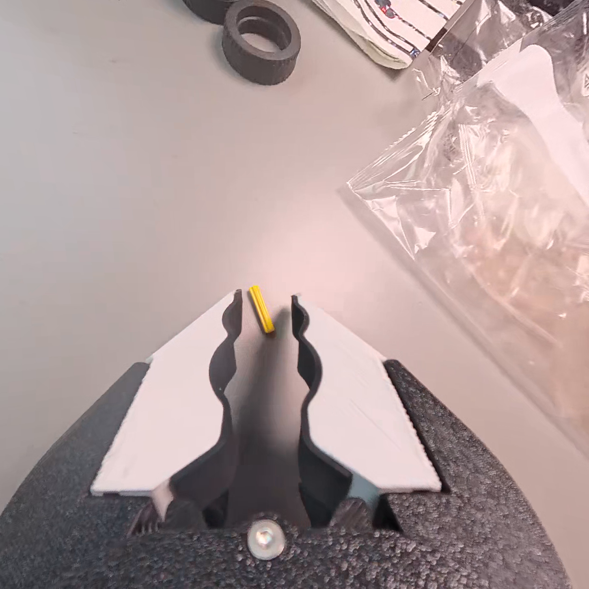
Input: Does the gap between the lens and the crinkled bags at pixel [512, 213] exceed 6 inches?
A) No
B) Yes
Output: B) Yes
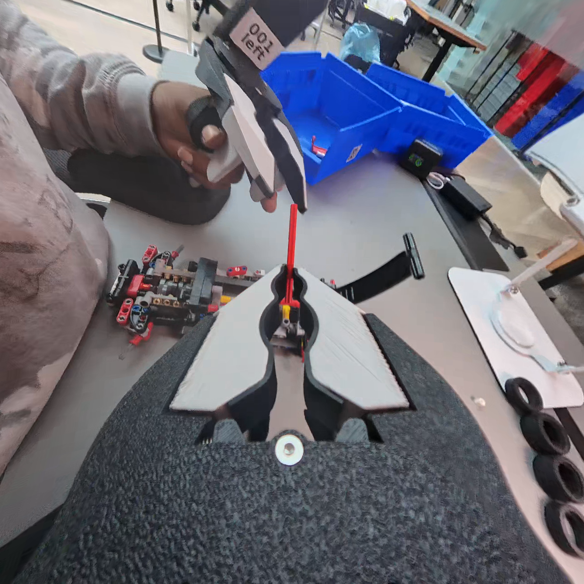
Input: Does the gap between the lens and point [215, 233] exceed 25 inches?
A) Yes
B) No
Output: B) No
